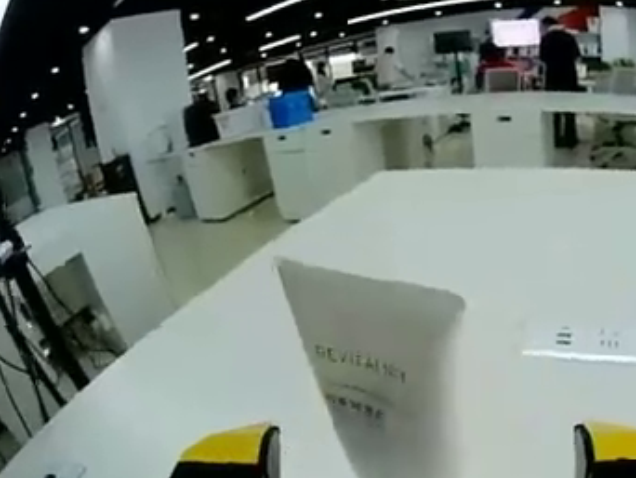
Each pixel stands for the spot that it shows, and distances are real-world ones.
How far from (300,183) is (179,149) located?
174.5 cm

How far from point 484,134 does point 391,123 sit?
1.077 m

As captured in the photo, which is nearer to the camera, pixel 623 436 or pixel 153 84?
pixel 623 436

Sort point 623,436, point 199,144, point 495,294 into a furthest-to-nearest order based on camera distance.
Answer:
point 199,144 > point 495,294 > point 623,436

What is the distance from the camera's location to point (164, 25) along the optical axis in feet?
13.707

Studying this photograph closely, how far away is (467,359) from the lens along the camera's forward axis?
0.302 metres

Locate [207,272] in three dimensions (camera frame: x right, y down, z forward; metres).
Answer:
(-0.782, 0.220, 2.677)

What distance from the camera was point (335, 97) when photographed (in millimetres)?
4706

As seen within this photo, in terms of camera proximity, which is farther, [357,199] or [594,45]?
[594,45]

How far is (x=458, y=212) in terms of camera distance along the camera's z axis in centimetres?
60.4

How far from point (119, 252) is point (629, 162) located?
3931 millimetres

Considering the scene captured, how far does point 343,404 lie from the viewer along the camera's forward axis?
11.5cm

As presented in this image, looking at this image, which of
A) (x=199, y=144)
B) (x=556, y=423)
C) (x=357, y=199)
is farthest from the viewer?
(x=199, y=144)

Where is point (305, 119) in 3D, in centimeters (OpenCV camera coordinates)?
(-12.6, -93.1, 302.4)

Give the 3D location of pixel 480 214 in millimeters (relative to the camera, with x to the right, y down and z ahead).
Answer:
(252, -40, 576)

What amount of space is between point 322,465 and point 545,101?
2502 millimetres

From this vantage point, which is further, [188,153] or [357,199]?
[188,153]

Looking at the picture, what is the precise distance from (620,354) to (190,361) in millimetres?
427

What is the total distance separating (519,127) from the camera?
6.003 feet

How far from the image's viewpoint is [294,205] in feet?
10.142

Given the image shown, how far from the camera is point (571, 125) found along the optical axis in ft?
11.115

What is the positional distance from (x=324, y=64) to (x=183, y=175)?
9.622 feet

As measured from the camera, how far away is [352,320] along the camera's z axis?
10.0cm
